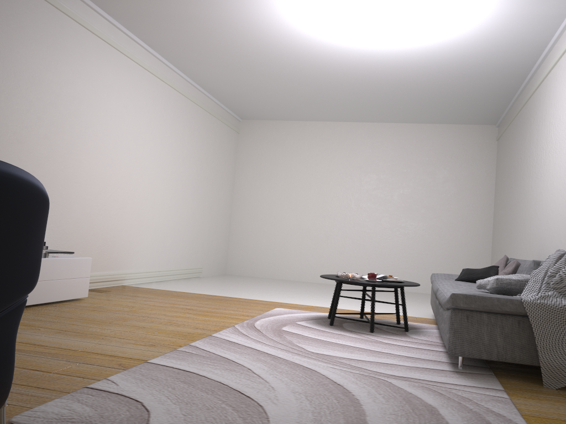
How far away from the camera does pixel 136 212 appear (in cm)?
663

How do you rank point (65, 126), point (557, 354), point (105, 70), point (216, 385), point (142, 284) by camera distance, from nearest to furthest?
point (216, 385), point (557, 354), point (65, 126), point (105, 70), point (142, 284)

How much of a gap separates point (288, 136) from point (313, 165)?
797 millimetres

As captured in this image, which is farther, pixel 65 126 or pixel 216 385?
pixel 65 126

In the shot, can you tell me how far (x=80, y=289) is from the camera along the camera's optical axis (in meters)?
4.80

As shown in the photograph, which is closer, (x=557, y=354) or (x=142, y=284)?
(x=557, y=354)

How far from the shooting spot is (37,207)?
27.0 inches

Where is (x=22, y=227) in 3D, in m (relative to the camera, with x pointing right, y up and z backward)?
(-0.38, -0.02, -0.67)

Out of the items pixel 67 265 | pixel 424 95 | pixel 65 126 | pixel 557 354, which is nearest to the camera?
pixel 557 354

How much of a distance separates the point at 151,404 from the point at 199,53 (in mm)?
5552

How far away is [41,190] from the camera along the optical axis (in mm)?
686

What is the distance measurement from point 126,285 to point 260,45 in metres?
3.60

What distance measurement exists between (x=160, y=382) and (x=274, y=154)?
7.88m

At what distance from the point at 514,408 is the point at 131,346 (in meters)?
2.22

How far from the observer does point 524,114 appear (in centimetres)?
687

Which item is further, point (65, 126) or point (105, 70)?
point (105, 70)

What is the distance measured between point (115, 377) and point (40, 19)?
3953 mm

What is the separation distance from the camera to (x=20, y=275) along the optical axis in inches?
27.2

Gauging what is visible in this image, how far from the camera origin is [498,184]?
8.60 m

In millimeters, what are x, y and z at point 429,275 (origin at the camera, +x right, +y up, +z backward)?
(2362, -1181, -9134)

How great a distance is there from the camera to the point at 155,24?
5.86 metres

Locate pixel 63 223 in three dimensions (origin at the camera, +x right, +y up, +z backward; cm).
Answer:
(-257, -12, -525)

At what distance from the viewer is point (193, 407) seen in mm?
2051
